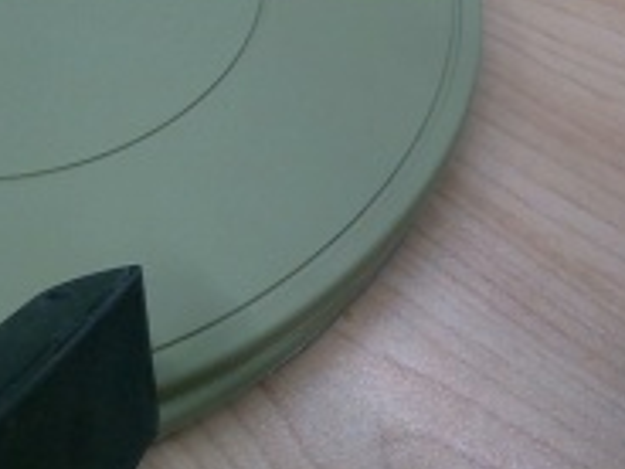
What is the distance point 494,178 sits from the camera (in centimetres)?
13.3

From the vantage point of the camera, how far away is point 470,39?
12.2cm

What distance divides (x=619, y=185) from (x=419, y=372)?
5.2 centimetres

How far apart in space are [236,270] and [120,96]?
0.031m

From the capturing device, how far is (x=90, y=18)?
0.125 meters

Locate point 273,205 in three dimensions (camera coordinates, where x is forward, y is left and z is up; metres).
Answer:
(0.115, 0.006, 0.004)

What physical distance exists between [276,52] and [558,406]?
7.1 cm

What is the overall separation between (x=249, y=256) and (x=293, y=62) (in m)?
0.031

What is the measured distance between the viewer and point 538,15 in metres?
0.152

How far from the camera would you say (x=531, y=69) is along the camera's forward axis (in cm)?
14.5

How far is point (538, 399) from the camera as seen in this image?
112 mm

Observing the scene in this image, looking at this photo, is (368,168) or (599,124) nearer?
(368,168)

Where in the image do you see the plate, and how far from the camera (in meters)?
[35, 96], 0.115 meters

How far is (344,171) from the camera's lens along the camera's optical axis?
0.111 metres

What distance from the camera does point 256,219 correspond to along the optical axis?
0.380ft

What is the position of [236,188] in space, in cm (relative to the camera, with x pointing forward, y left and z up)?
(11.7, 1.1, 0.7)

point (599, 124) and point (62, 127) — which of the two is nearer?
point (62, 127)
